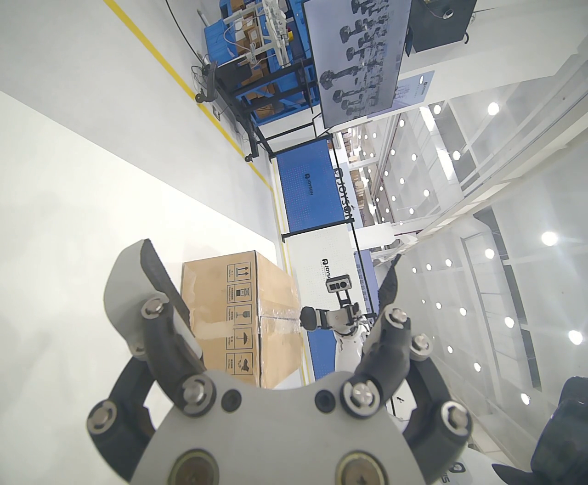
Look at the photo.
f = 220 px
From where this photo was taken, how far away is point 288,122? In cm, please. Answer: 327.5 centimetres.
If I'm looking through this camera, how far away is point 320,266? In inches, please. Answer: 131.6 inches.
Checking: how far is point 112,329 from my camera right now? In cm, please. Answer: 29.1 centimetres.
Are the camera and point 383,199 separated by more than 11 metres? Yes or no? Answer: No.
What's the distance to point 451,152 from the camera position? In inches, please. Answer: 166.1 inches.
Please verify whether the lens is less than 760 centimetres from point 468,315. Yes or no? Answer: Yes.
